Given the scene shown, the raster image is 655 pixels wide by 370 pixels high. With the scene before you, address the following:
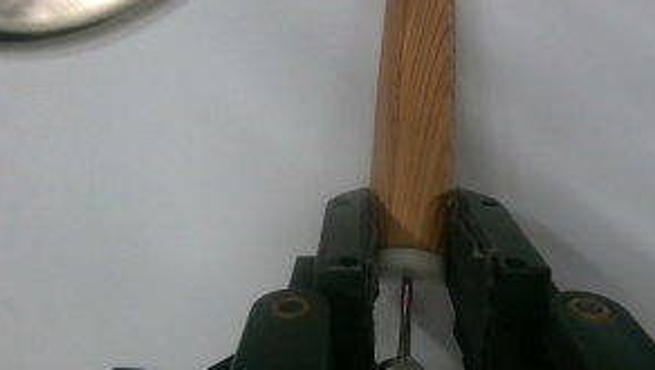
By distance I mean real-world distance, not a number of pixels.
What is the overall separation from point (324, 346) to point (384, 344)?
0.169 feet

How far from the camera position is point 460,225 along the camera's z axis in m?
0.088

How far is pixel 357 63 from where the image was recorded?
0.143 m

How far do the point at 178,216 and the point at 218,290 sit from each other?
0.024 metres

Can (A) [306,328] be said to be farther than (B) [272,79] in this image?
No

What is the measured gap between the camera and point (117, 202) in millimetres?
142

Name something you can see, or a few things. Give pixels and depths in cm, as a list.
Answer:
- small strainer [418, 86]: 10.7 cm

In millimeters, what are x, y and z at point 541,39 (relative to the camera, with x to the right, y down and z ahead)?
(61, -42, 137)

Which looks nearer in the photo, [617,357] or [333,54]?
[617,357]

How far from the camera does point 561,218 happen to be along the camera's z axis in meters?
0.123

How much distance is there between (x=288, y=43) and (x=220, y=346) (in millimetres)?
88

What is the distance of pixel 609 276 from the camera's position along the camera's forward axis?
0.387 ft

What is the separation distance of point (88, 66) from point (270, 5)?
2.30 inches

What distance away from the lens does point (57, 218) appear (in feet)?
0.471

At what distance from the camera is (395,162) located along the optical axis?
0.326 ft

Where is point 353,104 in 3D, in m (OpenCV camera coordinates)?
(0.008, -0.023, 0.140)

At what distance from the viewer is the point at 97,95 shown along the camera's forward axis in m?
0.153

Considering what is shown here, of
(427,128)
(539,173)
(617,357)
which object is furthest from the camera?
(539,173)
